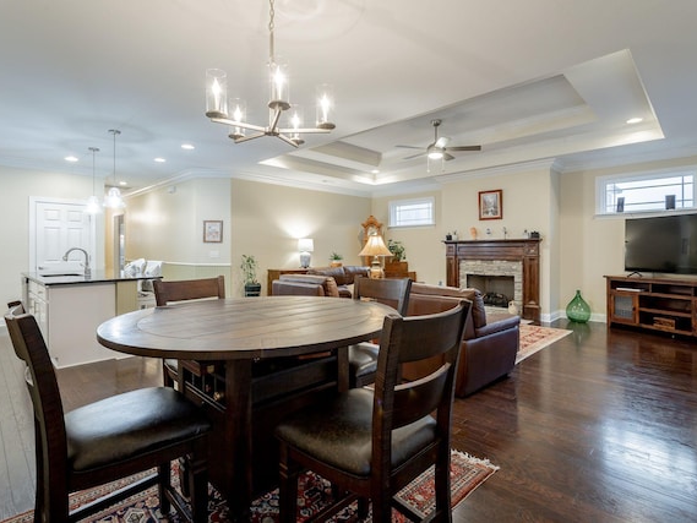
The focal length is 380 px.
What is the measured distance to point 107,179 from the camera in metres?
7.77

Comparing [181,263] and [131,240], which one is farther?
[131,240]

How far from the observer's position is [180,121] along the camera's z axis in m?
4.29

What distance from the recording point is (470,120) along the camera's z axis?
549 centimetres

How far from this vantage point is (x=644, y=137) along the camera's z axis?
16.0ft

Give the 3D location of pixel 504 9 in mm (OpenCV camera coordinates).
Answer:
(942, -1524, 2256)

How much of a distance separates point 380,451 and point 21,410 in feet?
10.0

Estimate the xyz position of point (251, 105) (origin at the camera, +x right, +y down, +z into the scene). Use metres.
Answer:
(-0.96, -1.54, 3.77)

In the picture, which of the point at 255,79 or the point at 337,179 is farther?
the point at 337,179

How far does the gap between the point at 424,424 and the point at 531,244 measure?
18.5 ft

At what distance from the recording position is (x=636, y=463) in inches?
80.7

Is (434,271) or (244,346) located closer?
(244,346)

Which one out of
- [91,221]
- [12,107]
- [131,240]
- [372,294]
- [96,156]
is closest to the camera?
[372,294]

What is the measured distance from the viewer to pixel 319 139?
16.4 ft

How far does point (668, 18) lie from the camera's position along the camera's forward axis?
7.59 ft

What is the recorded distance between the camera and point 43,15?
239cm

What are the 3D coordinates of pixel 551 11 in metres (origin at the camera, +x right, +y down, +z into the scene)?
(1.24, -1.52, 2.27)

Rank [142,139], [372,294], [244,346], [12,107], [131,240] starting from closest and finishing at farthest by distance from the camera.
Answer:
1. [244,346]
2. [372,294]
3. [12,107]
4. [142,139]
5. [131,240]

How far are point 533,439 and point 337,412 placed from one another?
1649 mm

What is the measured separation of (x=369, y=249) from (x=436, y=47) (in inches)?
148

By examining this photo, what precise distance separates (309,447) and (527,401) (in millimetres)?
2348

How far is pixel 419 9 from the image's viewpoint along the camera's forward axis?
228cm

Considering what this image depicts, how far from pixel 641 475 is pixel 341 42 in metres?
3.19
